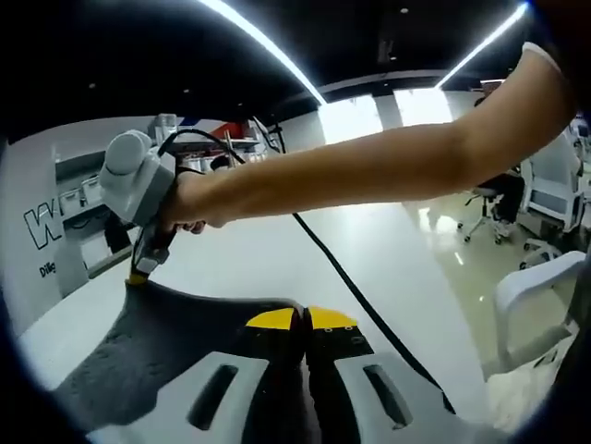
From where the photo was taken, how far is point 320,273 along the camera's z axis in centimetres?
27.2

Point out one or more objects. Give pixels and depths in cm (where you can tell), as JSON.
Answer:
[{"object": "white table", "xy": [277, 254], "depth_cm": 37.4}, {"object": "black cable", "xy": [355, 296]}]

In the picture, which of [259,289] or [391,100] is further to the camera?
[391,100]

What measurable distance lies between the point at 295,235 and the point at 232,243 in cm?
19.3

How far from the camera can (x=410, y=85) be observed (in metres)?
3.473

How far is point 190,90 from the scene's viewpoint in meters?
2.219

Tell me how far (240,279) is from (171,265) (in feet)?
0.982

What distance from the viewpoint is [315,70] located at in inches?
121.67

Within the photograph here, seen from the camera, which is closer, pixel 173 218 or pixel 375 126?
pixel 173 218

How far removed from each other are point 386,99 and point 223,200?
215.52 inches

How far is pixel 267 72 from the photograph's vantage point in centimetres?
270.5

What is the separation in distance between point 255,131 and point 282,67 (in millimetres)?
1794

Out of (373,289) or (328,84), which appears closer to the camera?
(373,289)

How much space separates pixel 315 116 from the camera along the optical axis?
479.7 centimetres

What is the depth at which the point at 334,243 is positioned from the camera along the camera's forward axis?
35.6 centimetres

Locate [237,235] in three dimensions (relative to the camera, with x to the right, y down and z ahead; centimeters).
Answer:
(-19.1, 4.1, 59.4)

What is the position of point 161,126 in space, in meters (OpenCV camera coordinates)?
(-1.869, -1.297, 1.938)

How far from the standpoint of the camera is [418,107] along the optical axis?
369.4 centimetres
